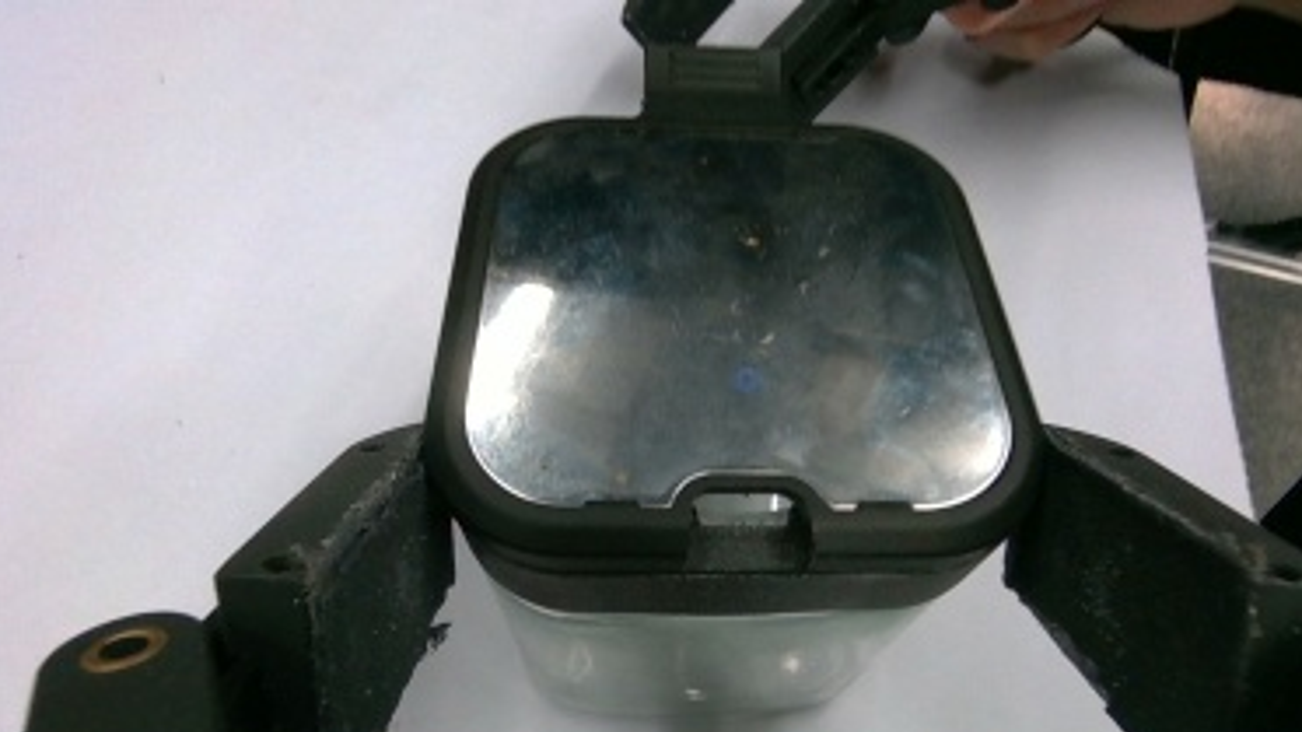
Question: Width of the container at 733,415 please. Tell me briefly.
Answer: Maybe 6.5 centimeters.

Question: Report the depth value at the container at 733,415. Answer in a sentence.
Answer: That's 8.0 centimeters.

